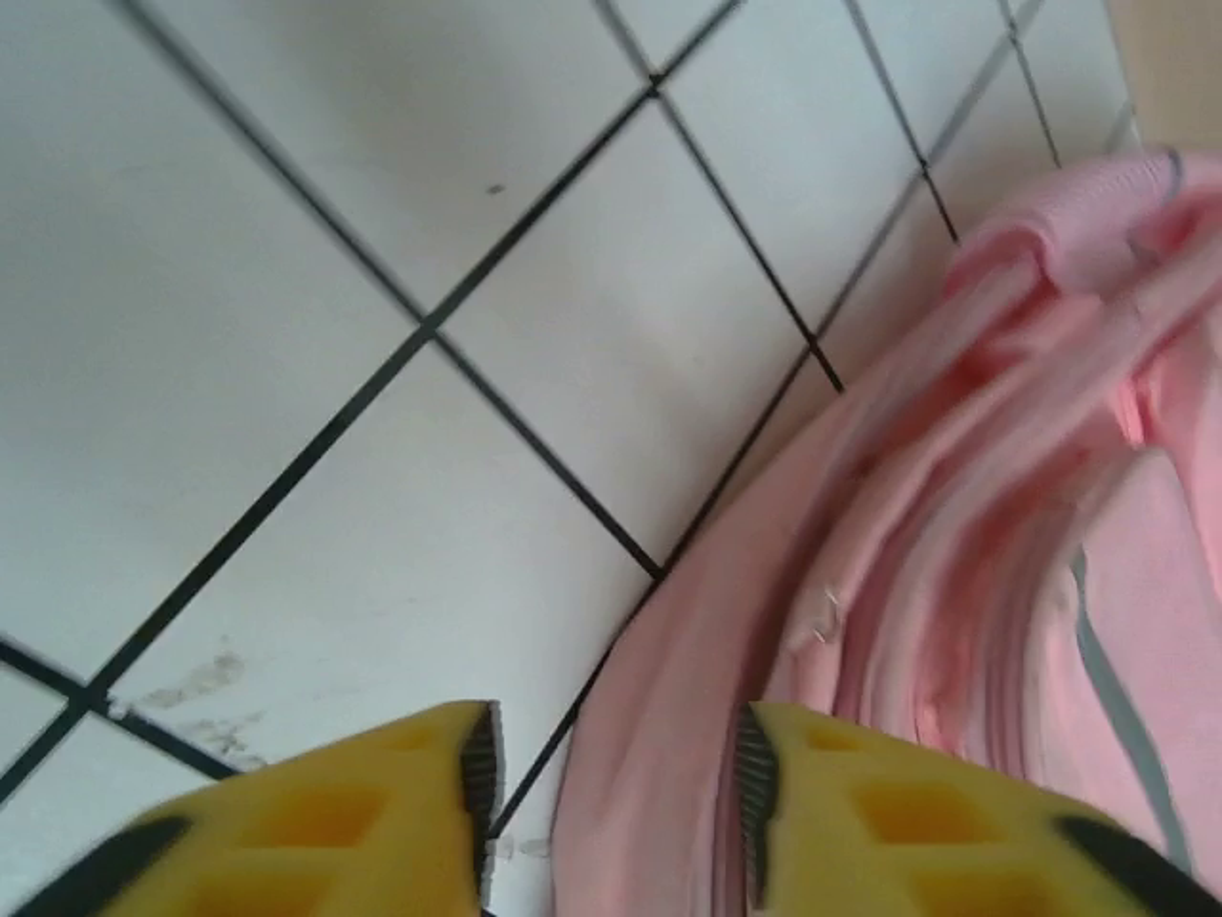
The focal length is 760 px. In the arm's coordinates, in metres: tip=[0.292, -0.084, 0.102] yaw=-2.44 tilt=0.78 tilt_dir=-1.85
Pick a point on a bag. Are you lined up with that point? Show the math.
Bag: pixel (993, 497)
Where the gripper would land if lowered straight down: (347, 599)
Error right in the image ≈ 0.146 m
Error up in the image ≈ 0.018 m
Image right, in the arm's axes = (cos(yaw), sin(yaw)) = (cos(-2.44), sin(-2.44)) = (-0.764, -0.645)
Image up, in the arm's axes = (-sin(yaw), cos(yaw)) = (0.645, -0.764)
Move = error right · image right + error up · image up = 0.146 · (-0.764, -0.645) + 0.018 · (0.645, -0.764) = (-0.100, -0.108) m
Goal = tip + move = (0.292, -0.084) + (-0.100, -0.108) = (0.192, -0.192) m
Distance to move = √((-0.100)² + (-0.108)²) = 0.147 m
Lined up (within 0.02 m)? 0.147 ≥ 0.02, so no
